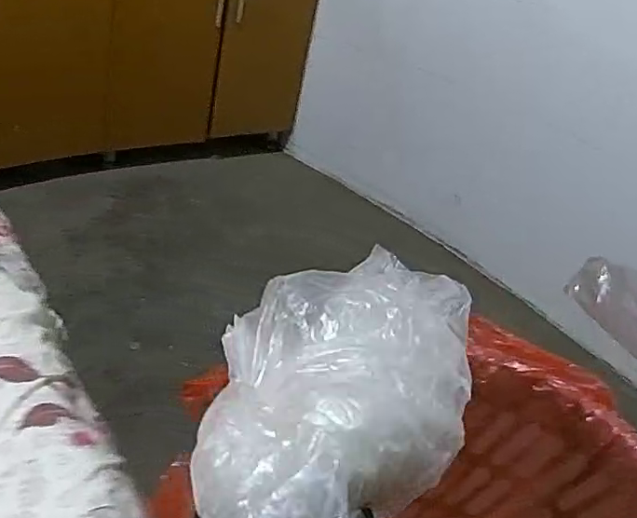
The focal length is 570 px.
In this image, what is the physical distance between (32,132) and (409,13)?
3.961ft

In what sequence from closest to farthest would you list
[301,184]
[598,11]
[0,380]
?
[0,380] < [598,11] < [301,184]

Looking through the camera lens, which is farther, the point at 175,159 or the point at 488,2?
the point at 175,159

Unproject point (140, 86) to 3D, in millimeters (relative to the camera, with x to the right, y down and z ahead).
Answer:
(-555, -579, 1734)

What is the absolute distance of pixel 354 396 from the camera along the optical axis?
0.395 feet

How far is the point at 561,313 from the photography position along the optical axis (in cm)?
147.1

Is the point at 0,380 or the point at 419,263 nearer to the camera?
the point at 0,380

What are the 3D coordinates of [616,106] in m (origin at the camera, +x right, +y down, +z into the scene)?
(0.736, -0.417, 1.264)

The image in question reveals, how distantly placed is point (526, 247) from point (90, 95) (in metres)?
1.359

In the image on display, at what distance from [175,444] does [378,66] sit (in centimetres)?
141.8

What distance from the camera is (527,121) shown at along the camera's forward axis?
4.823ft

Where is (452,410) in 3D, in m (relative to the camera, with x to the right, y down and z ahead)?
(0.031, 0.034, 0.125)

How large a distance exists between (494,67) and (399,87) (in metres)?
0.359

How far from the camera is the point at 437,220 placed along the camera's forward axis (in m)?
1.768

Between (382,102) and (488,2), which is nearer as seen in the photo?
(488,2)

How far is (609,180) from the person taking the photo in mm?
1312

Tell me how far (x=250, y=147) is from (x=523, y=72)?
1.141 metres

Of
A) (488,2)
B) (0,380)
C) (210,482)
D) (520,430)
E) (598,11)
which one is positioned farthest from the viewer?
(488,2)

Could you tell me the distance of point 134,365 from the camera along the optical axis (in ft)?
3.371

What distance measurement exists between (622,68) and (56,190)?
1616 mm

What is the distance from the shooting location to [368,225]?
1.788 metres

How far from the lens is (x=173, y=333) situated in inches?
44.75

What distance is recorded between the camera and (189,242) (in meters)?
1.479
